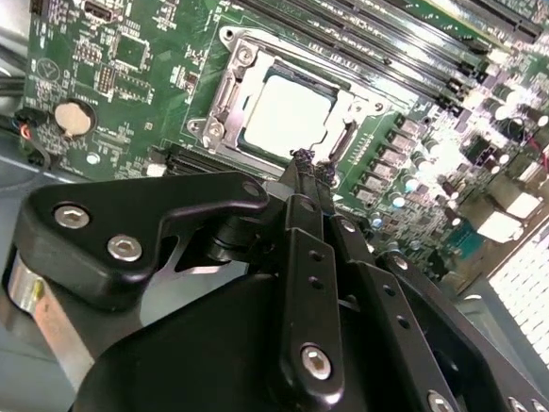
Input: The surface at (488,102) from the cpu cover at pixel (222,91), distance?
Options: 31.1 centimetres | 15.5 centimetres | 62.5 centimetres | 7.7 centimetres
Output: 15.5 centimetres
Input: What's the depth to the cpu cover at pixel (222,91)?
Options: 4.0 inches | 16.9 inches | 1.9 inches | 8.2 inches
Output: 8.2 inches
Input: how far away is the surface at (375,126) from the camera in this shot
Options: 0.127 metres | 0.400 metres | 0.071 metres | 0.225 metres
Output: 0.225 metres
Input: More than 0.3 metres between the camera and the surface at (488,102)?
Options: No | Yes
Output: No
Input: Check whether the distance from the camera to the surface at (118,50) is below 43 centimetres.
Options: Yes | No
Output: Yes
